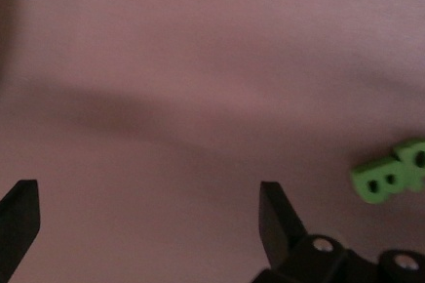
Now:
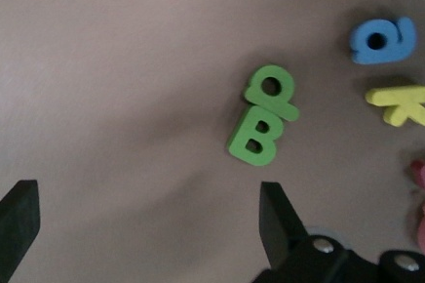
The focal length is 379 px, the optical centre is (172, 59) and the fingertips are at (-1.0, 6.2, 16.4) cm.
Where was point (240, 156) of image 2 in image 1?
[356, 185]
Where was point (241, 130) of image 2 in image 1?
[373, 170]
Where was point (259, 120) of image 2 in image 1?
[392, 173]
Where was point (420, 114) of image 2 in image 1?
out of view
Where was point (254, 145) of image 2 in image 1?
[371, 185]
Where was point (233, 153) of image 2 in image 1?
[353, 180]
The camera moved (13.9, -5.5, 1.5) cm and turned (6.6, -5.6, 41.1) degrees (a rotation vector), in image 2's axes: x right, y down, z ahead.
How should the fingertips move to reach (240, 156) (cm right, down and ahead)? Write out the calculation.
In image 1: (356, 185)
Lens distortion: small
Corrected for the turn = (356, 185) rotated by (-6.6, 5.6, -41.1) degrees = (464, 59)
Disparity in x = 464 - 240 = 224 px
Pixels from centre = 464 - 172 = 292 px
Depth = (focal length * move right - pixels from centre * move ahead) / disparity = (379 * 13.9 - 292 * 1.5) / 224 = (5268.1 - 438) / 224 = 4830.1 / 224 = 21.6 cm
Right of the camera = (x - centre x) * depth / focal length = (240 - 172) * 21.6 / 379 = 3.9 cm
Down from the camera = (y - centre y) * depth / focal length = (156 - 59) * 21.6 / 379 = 5.5 cm
From the fingertips = (right, down, depth) - fingertips = (3.9, 5.5, 21.6) - (-1.0, 6.2, 16.4) = (4.9, -0.7, 5.2) cm
Between the fingers? no
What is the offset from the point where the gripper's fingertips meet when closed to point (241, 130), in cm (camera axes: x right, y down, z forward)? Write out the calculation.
In image 1: (373, 170)
Lens distortion: small
Corrected for the turn = (373, 170) rotated by (-6.6, 5.6, -41.1) degrees = (466, 35)
Disparity in x = 466 - 241 = 225 px
Pixels from centre = 466 - 172 = 294 px
Depth = (focal length * move right - pixels from centre * move ahead) / disparity = (379 * 13.9 - 294 * 1.5) / 225 = (5268.1 - 441) / 225 = 4827.1 / 225 = 21.5 cm
Right of the camera = (x - centre x) * depth / focal length = (241 - 172) * 21.5 / 379 = 3.9 cm
Down from the camera = (y - centre y) * depth / focal length = (130 - 59) * 21.5 / 379 = 4.0 cm
From the fingertips = (right, down, depth) - fingertips = (3.9, 4.0, 21.5) - (-1.0, 6.2, 16.4) = (4.9, -2.2, 5.1) cm
Between the fingers? no
